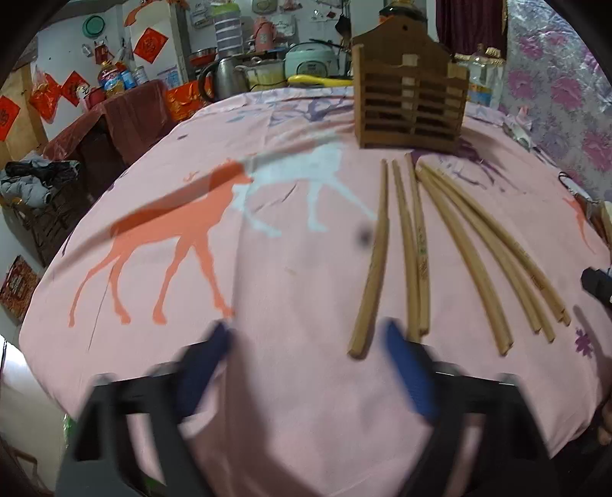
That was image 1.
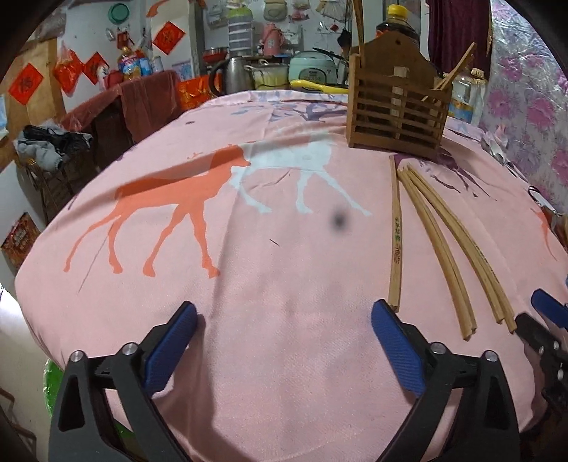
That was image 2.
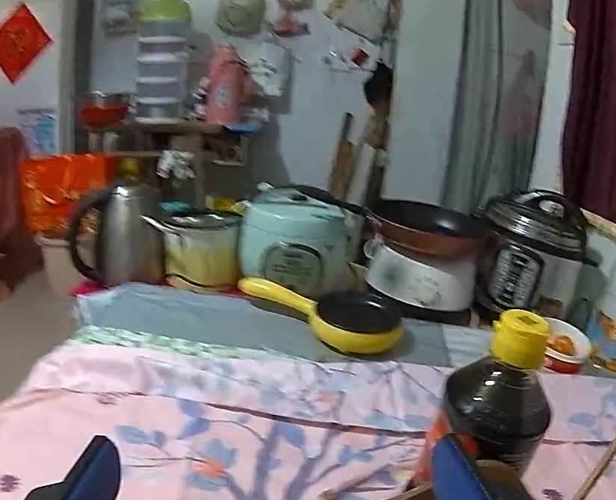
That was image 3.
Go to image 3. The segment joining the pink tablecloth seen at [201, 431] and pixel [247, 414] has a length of 63 millimetres.
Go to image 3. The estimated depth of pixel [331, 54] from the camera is 2227 millimetres.
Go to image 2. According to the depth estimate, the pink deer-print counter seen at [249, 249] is 146 millimetres from the camera.
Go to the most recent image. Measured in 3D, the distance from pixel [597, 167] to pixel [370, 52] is 1587 millimetres.
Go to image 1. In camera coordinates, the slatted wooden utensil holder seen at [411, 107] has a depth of 222 millimetres.
